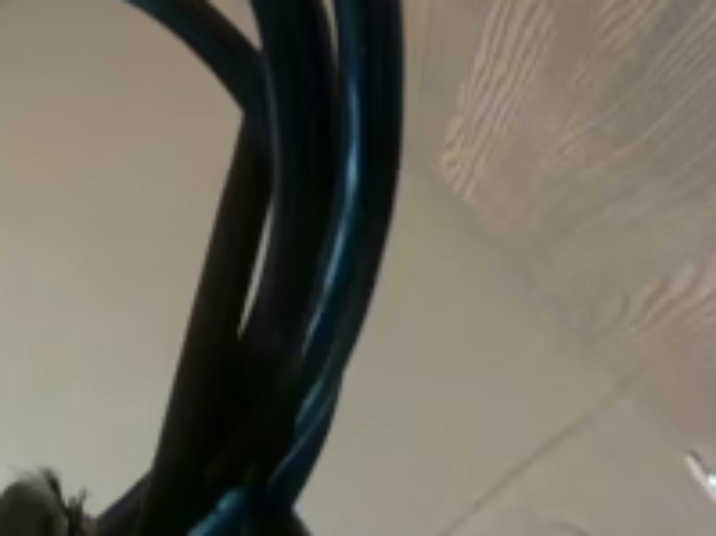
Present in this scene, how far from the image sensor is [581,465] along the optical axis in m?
1.007

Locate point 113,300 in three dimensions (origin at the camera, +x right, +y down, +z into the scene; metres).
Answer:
(-0.215, 0.028, 1.018)

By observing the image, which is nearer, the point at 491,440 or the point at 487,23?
the point at 487,23

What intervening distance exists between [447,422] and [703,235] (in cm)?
44.7

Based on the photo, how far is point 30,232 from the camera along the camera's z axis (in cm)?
102.8

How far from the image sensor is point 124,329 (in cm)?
101.5

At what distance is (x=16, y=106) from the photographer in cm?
104.1

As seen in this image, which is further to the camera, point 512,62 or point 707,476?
point 707,476

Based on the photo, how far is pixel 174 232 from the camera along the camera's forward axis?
102.3cm

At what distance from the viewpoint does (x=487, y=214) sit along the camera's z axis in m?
0.966

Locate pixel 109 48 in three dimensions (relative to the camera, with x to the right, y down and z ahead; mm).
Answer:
(-228, -201, 1044)

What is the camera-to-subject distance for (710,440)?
0.914 meters

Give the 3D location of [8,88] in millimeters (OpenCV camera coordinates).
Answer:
(-323, -165, 1043)

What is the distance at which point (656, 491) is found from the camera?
1.002 m

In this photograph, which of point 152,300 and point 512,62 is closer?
point 512,62

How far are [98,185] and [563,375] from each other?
427 mm

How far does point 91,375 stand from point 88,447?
60 mm

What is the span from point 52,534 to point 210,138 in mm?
958

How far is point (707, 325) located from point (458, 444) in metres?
0.343

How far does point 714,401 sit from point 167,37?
54.2cm

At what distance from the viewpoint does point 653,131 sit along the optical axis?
21.77 inches
